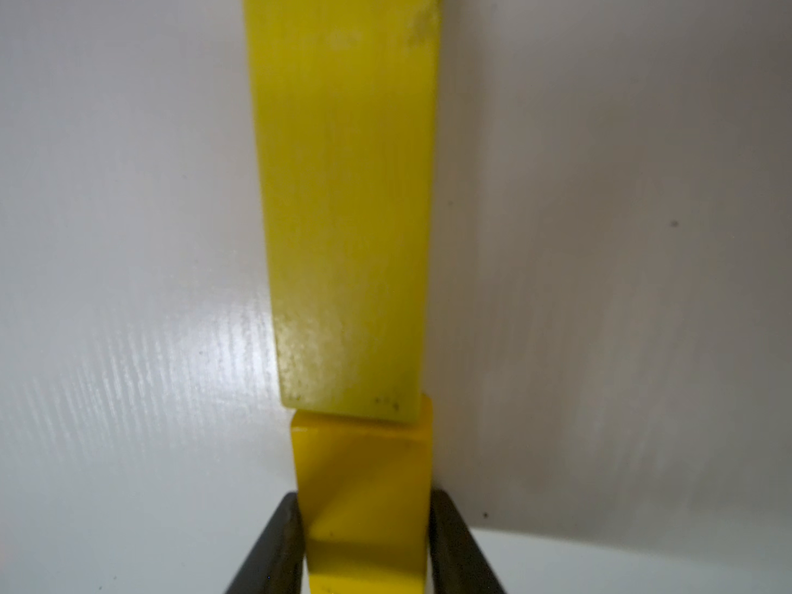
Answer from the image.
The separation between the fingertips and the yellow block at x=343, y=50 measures 10 cm.
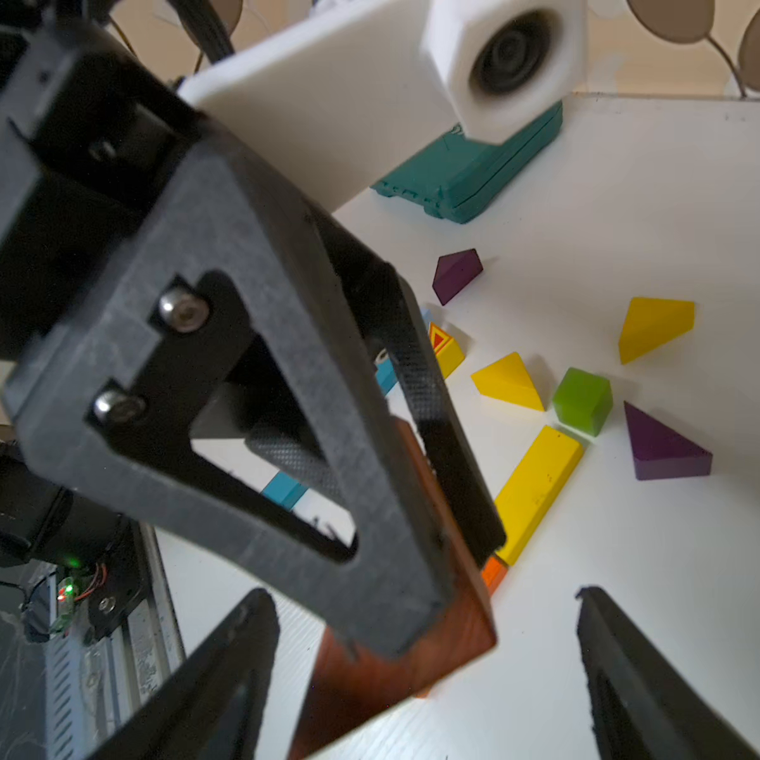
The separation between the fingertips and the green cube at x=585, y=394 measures 23 cm.
